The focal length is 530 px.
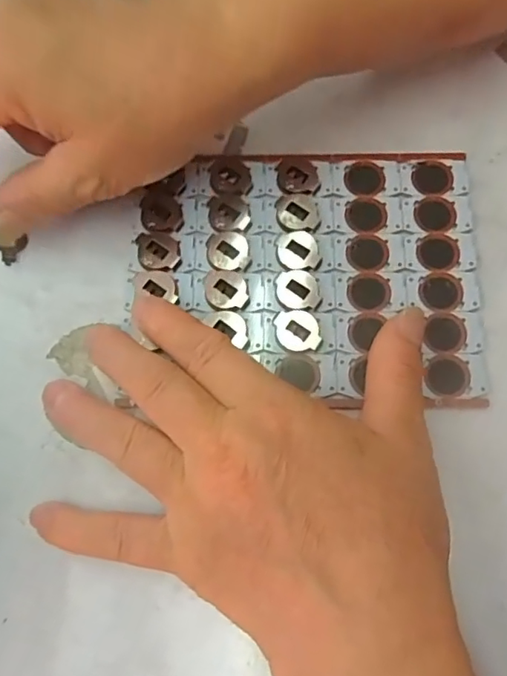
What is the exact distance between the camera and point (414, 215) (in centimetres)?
23.5

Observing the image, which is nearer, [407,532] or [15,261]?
[407,532]

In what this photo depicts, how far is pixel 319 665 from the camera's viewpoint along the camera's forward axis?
144 millimetres

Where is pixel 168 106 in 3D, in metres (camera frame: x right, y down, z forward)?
(-0.029, -0.080, 0.192)

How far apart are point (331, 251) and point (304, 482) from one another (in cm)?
10.9

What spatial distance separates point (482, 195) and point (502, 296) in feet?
0.158

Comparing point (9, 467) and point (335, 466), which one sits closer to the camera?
point (335, 466)

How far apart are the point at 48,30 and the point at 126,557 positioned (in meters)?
0.178

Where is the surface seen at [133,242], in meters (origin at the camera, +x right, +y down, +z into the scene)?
(-0.051, -0.041, 0.238)

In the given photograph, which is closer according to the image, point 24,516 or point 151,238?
point 24,516

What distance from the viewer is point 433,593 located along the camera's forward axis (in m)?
0.148

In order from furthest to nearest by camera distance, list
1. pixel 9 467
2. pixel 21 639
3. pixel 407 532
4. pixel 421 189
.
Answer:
pixel 421 189 > pixel 9 467 > pixel 21 639 > pixel 407 532

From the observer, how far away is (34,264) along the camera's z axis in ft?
0.795

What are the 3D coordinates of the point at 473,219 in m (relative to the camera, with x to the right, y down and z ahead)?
(0.097, -0.051, 0.232)

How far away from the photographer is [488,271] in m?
0.225

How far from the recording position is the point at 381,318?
0.222 m

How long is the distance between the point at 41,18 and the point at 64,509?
0.557 feet

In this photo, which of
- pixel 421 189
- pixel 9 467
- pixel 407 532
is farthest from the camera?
pixel 421 189

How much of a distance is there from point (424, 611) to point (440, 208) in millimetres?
166

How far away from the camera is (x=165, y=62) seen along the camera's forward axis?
184mm

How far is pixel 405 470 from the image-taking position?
167mm

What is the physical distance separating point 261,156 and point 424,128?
7.7 cm

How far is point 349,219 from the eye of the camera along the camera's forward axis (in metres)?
0.237
